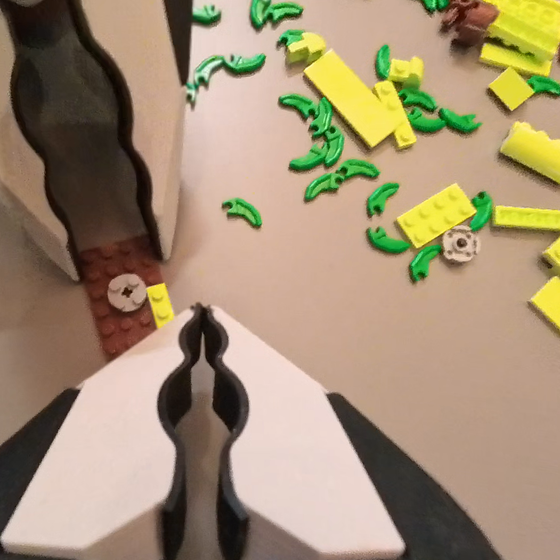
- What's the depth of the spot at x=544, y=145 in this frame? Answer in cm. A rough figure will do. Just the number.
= 22
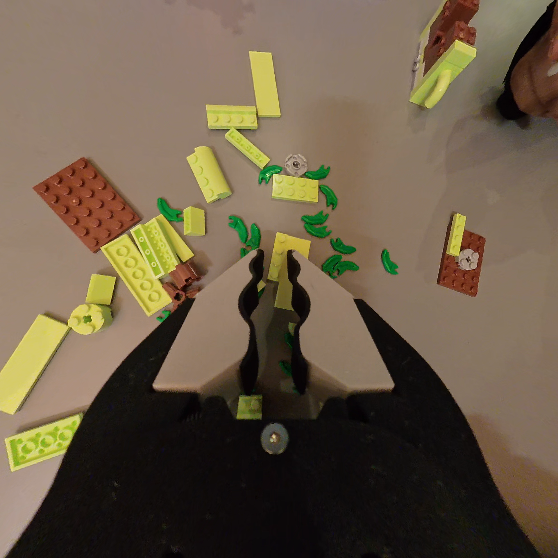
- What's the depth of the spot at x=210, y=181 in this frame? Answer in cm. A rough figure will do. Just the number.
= 15
